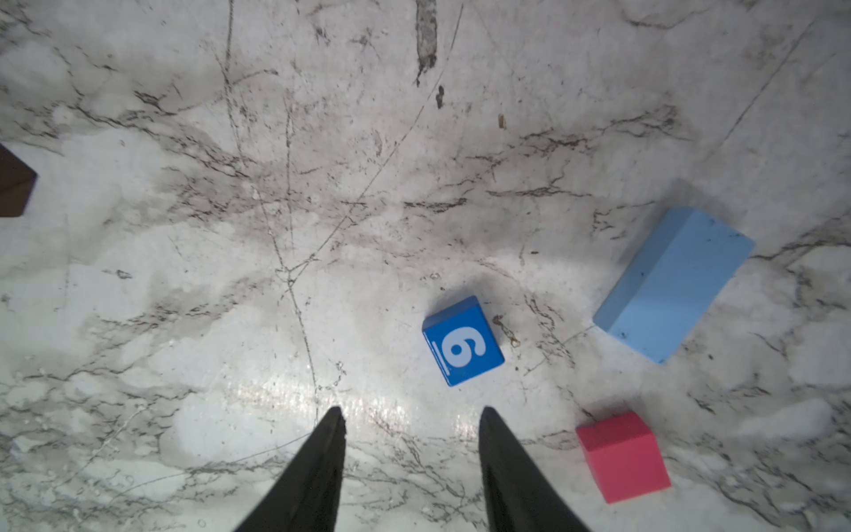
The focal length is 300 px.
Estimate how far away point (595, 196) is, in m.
0.138
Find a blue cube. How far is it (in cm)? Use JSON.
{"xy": [462, 347], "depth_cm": 13.9}
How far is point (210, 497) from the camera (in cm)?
18.6
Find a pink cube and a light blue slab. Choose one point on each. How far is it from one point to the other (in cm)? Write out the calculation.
Pink cube: pixel (622, 455), depth ≈ 13.9 cm
Light blue slab: pixel (672, 283), depth ≈ 12.6 cm
Gap across the image ≈ 7.8 cm
Depth gap = 13.9 - 12.6 = 1.3 cm
Total distance = √(gap across the image² + depth gap²) = √(7.8² + 1.3²) = 7.9 cm
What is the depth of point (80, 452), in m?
0.192
